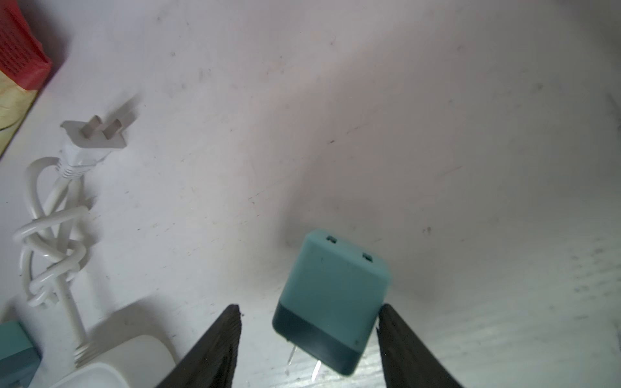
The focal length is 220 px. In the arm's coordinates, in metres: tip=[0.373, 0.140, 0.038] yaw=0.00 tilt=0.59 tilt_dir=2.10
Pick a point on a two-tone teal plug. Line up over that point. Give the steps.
Two-tone teal plug: at (331, 302)
Going straight down, the gripper lands at: (307, 314)
Error right in the image ≈ 0.011 m
Error up in the image ≈ 0.007 m
Image right, in the arm's axes = (cos(yaw), sin(yaw)) = (cos(0.00), sin(0.00)) = (1.000, 0.000)
Image up, in the arm's axes = (-sin(yaw), cos(yaw)) = (0.000, 1.000)
Move = error right × image right + error up × image up = 0.011 × (1.000, 0.000) + 0.007 × (0.000, 1.000) = (0.011, 0.007) m
Goal = tip + move = (0.373, 0.140) + (0.011, 0.007) = (0.384, 0.147) m
Length of the move = √(0.011² + 0.007²) = 0.013 m
Already lined up (within 0.02 m)? 0.013 < 0.02, so yes
